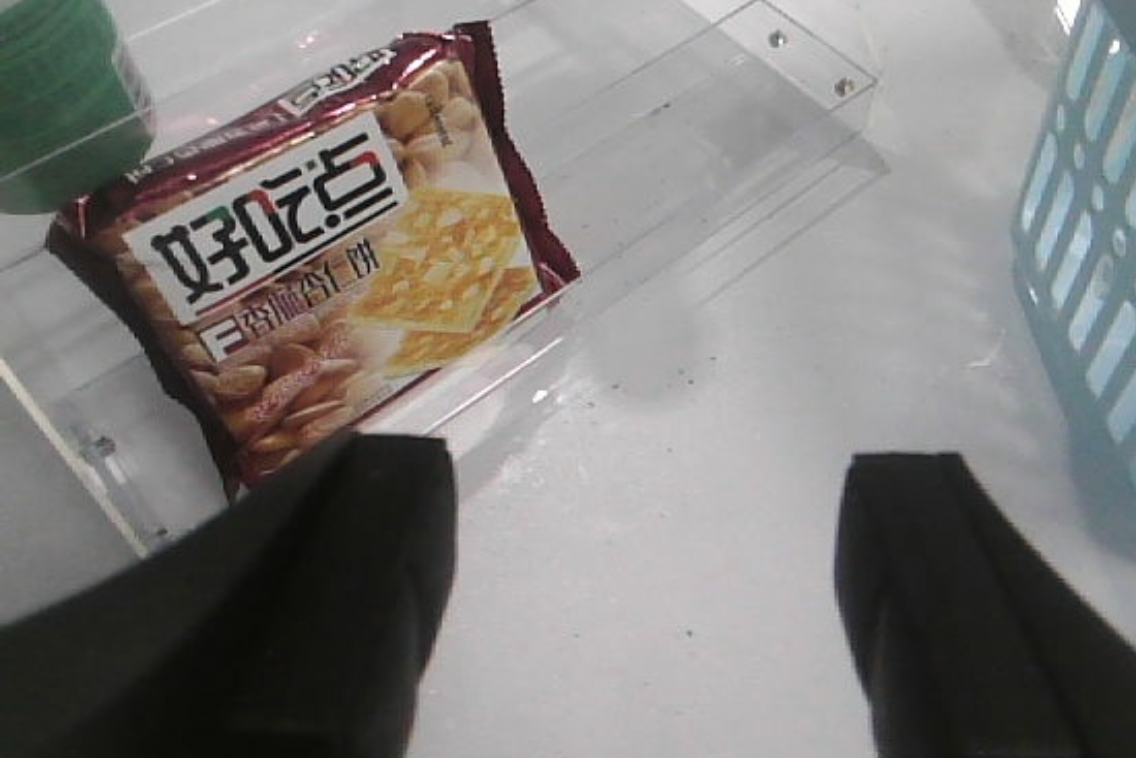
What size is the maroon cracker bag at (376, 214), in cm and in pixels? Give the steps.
Actual size ≈ 13.2 cm
Opposite edges: (149, 351), (506, 136)
Apparent size = √((506 − 149)² + (351 − 136)²) = 417 px
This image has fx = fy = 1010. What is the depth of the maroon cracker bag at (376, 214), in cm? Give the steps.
Depth = focal length × actual size / apparent size = 1010 × 13.2 / 417 = 32.0 cm
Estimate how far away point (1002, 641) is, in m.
0.081
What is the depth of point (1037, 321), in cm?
41.3
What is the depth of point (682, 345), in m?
0.414
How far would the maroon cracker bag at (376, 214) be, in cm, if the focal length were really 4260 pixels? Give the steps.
Depth = focal length × actual size / apparent size = 4260 × 13.2 / 417 = 134.8 cm
